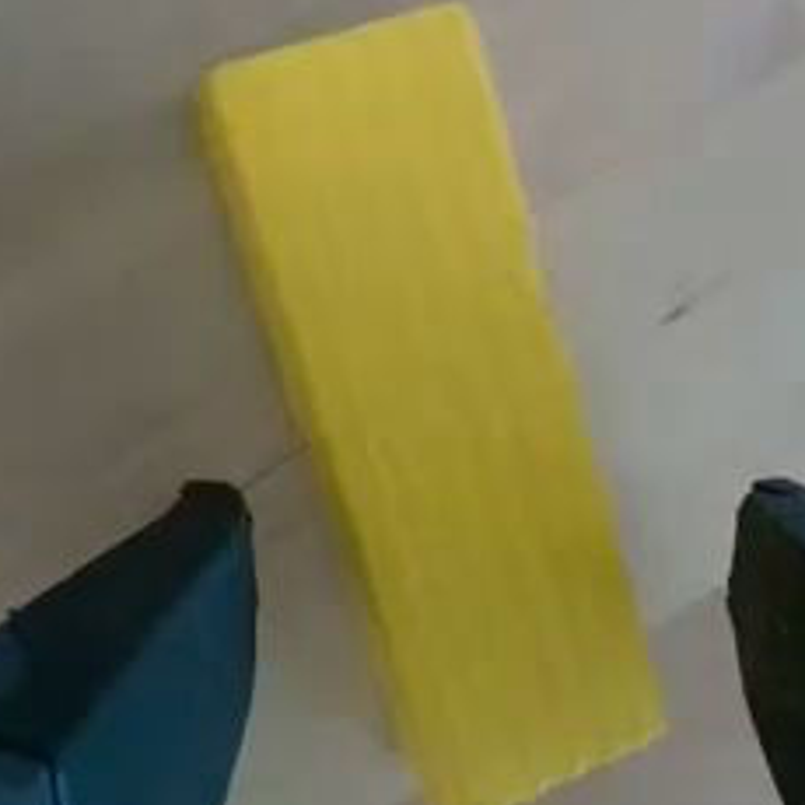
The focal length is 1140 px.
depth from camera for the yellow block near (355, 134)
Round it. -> Close to 0.10 metres.
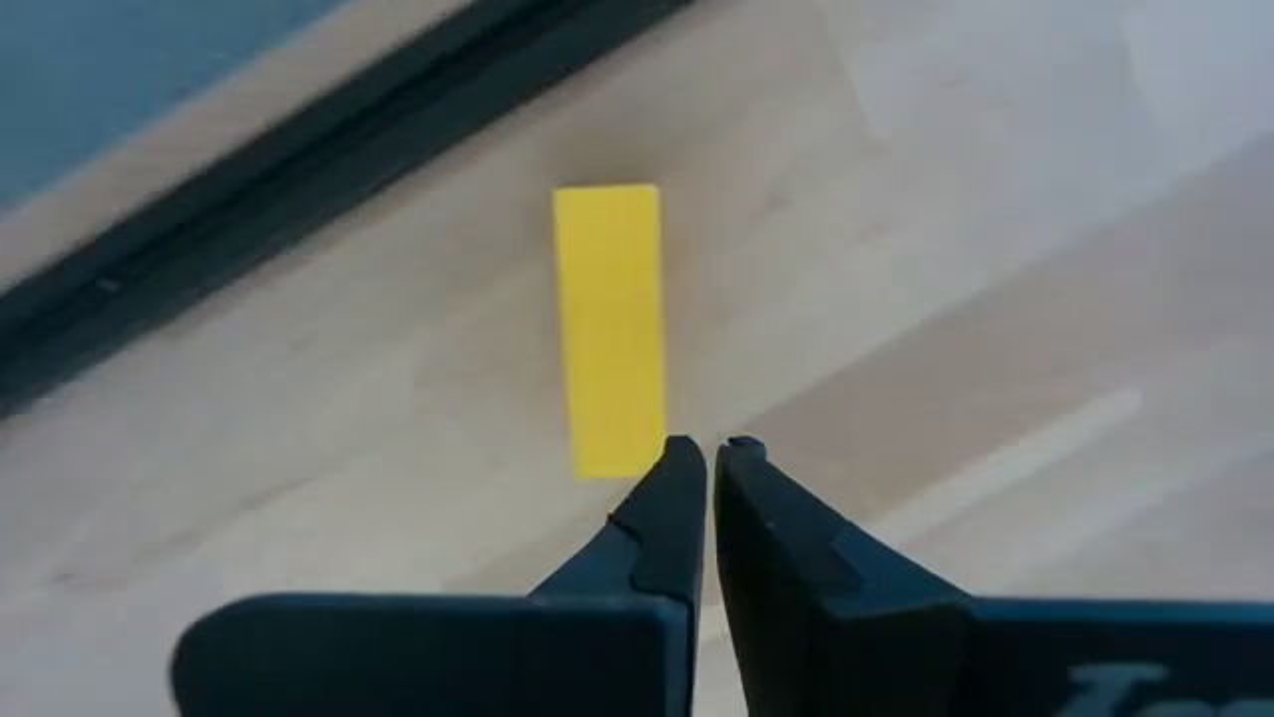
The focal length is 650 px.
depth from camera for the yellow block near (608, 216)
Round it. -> Close to 0.15 metres.
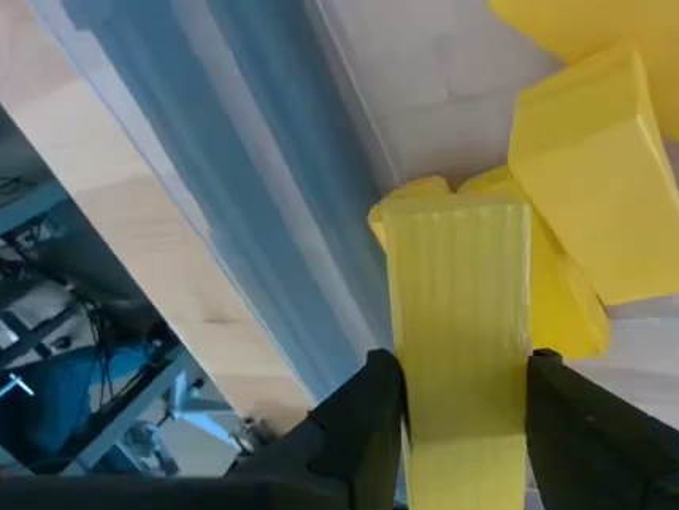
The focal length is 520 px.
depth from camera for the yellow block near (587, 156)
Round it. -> Close to 0.11 metres.
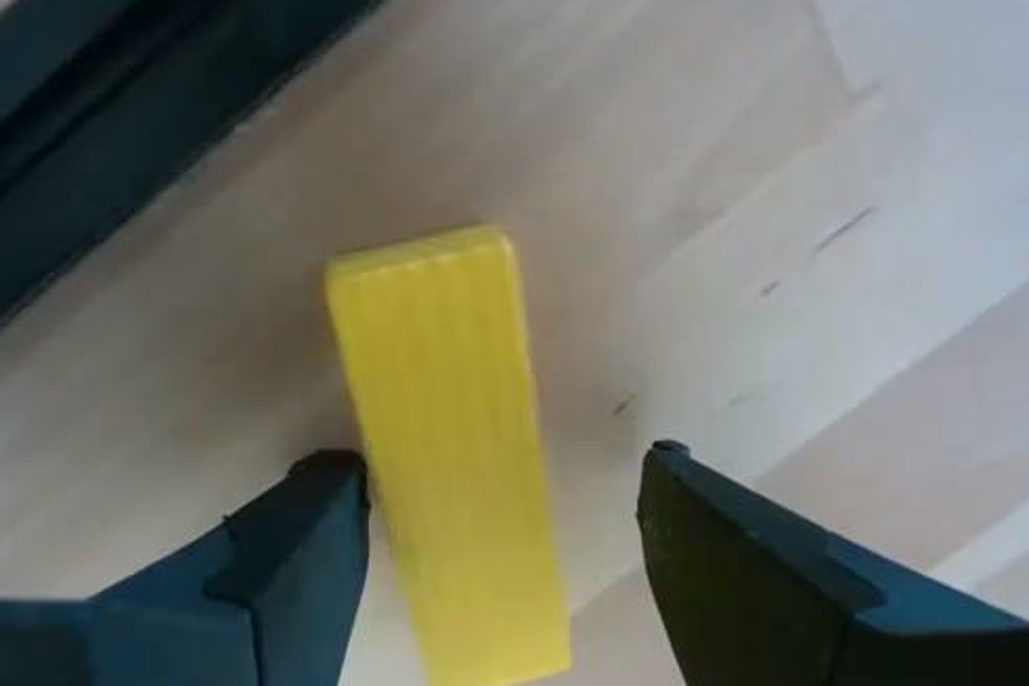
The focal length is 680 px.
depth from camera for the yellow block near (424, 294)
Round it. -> Close to 0.08 metres.
